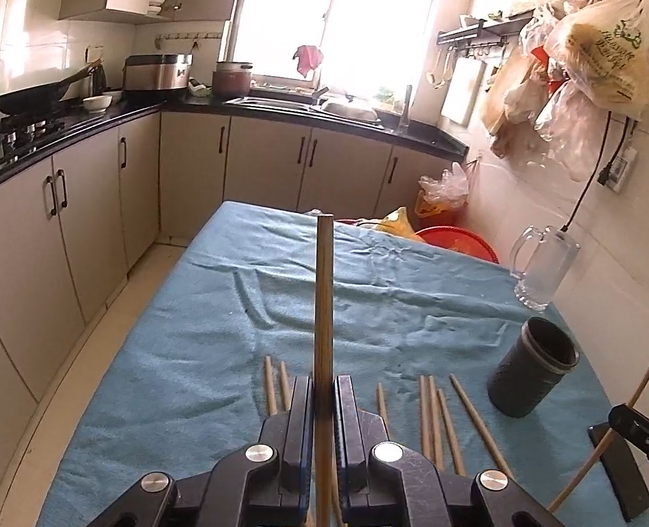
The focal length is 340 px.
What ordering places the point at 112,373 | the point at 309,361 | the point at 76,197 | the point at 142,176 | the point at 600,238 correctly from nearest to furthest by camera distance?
the point at 112,373, the point at 309,361, the point at 600,238, the point at 76,197, the point at 142,176

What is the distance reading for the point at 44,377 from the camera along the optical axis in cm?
79.1

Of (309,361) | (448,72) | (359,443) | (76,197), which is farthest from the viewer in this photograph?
(448,72)

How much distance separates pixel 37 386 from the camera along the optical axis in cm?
74.8

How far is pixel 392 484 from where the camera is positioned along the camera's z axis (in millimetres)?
64

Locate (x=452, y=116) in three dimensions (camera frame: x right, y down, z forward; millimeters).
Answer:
(659, -780, 1562)

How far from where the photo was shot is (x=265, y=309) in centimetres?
40.7

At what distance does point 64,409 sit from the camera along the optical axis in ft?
2.674

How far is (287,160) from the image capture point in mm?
1498

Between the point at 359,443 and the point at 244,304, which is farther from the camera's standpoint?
the point at 244,304

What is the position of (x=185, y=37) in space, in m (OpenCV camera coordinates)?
(-0.819, -1.384, 1.589)

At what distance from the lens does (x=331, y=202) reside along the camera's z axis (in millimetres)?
1598

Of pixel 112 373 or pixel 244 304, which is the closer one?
pixel 112 373

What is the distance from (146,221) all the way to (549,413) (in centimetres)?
171.2

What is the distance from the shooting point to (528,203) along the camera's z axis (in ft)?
3.009

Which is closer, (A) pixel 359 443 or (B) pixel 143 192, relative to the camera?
(A) pixel 359 443

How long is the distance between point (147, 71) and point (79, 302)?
1.049 meters

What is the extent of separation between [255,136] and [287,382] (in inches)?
53.10

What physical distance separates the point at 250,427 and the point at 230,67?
1812 millimetres

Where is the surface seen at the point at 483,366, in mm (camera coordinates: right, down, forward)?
(213, 133, 403)

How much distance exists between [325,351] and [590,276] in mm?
799

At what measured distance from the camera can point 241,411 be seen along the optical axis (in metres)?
0.280

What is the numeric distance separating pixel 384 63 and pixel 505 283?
1687mm
